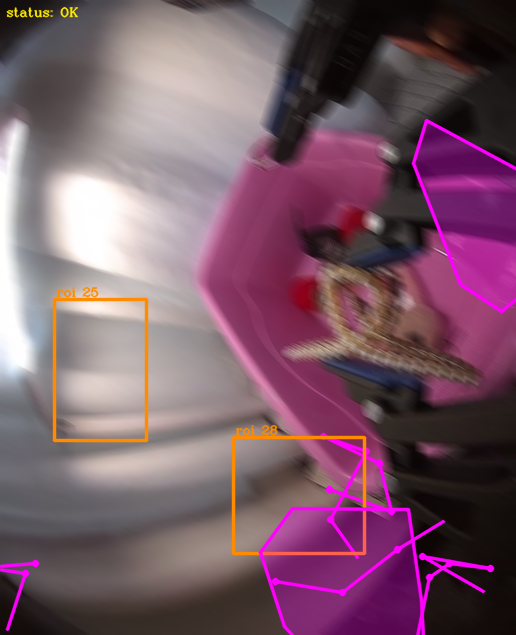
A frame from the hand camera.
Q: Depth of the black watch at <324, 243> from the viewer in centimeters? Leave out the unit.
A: 37.0
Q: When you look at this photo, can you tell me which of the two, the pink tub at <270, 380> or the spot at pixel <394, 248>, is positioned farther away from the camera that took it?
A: pink tub at <270, 380>
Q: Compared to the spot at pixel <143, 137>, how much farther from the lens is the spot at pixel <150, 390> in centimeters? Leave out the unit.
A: 10.2
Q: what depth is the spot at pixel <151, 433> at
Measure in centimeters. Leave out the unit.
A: 28.6
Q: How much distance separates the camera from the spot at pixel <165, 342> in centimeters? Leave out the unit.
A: 42.1
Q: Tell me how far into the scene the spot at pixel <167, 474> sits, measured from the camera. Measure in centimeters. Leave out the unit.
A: 22.9
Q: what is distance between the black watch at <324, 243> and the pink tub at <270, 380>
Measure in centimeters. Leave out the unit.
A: 24.2
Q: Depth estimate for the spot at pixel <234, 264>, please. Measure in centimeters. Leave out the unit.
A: 36.8
